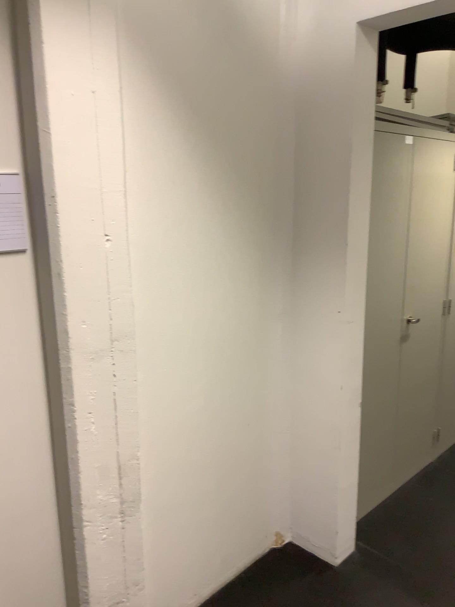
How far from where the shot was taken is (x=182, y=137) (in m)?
1.67

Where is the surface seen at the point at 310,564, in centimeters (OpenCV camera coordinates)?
(37, 118, 223)

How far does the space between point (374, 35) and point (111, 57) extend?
3.31 feet

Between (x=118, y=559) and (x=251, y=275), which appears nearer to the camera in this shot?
(x=118, y=559)

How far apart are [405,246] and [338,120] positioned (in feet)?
2.88

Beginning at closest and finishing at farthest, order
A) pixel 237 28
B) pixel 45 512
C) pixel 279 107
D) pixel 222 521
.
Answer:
pixel 45 512
pixel 237 28
pixel 279 107
pixel 222 521

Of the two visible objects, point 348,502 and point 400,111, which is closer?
point 348,502

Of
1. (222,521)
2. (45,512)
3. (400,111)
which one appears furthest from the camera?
(400,111)

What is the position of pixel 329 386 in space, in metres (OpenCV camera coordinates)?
(0.43, 0.38, 2.12)

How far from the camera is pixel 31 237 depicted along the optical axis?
4.68 feet

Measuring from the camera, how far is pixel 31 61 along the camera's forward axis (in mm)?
1299

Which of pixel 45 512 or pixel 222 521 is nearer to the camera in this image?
pixel 45 512

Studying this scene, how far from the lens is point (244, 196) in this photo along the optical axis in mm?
1925

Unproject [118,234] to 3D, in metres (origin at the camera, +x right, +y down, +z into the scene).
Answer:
(-0.33, -0.19, 1.54)

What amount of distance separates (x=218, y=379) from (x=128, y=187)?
828mm

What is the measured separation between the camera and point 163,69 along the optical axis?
157 centimetres

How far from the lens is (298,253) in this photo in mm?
2078

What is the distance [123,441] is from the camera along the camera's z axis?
1.65m

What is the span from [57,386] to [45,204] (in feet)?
1.75

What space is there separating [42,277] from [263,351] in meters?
1.02

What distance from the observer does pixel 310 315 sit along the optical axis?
210 centimetres

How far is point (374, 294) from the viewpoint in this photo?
2365mm

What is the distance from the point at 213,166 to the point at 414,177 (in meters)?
1.22
